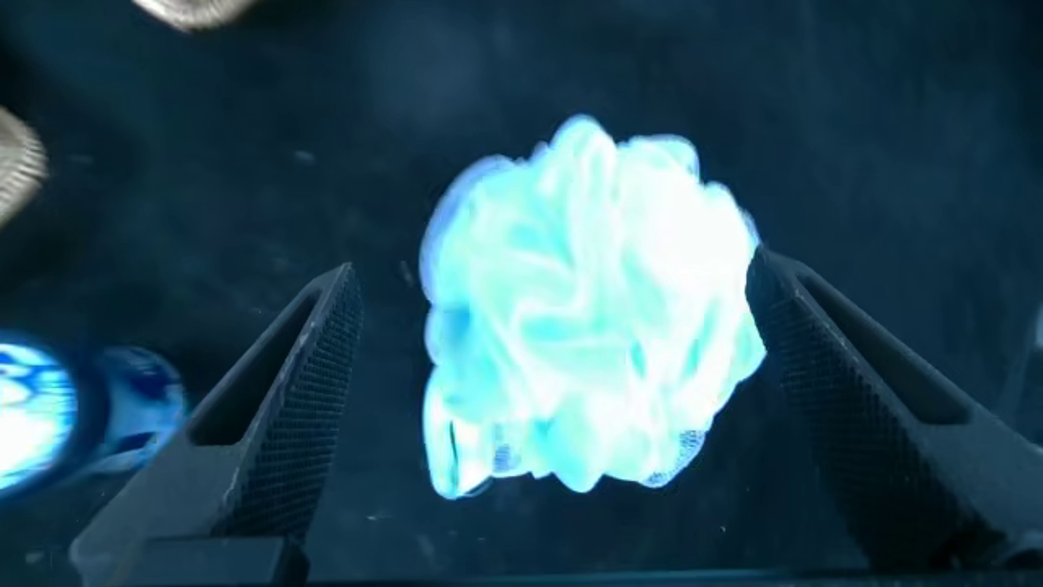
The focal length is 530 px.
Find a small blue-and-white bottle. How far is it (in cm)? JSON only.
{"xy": [67, 406], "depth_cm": 14.5}
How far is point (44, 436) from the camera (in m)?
0.141
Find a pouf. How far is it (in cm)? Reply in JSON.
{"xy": [589, 326], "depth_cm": 15.9}
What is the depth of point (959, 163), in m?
0.338
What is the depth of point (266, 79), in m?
0.251
